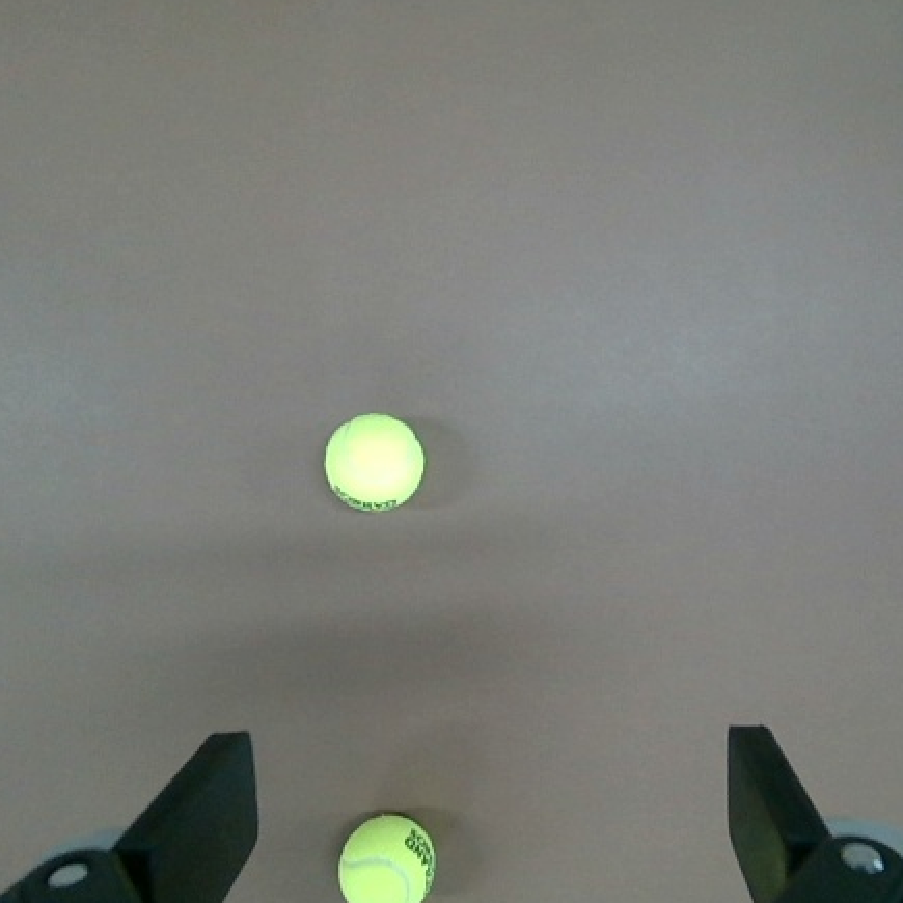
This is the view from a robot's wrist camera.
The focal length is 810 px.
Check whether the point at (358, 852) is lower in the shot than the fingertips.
Yes.
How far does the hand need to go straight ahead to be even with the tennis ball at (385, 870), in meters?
0.349 m.
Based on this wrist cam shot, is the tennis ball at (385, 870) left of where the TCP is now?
Yes.
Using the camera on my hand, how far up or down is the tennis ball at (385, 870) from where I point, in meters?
0.268 m down.
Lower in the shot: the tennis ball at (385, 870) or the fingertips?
The tennis ball at (385, 870).
